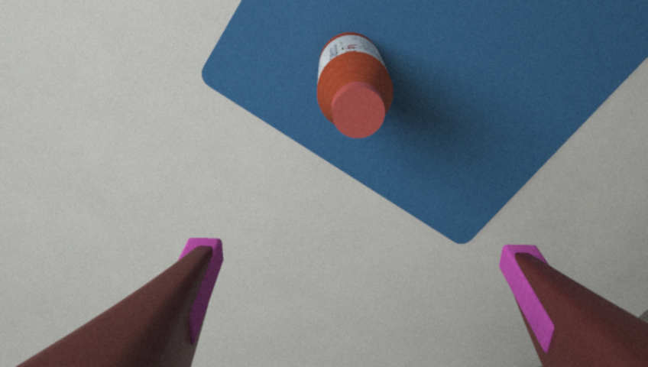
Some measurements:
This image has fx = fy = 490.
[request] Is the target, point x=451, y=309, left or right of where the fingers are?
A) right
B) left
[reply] A) right
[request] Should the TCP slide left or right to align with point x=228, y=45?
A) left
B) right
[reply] A) left
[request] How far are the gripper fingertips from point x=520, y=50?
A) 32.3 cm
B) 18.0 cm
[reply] A) 32.3 cm
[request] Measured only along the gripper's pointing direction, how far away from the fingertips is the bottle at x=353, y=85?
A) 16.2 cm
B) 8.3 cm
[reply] A) 16.2 cm
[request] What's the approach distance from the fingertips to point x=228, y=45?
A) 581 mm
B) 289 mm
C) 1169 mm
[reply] B) 289 mm
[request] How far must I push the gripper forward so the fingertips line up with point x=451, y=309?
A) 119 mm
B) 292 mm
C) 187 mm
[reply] B) 292 mm
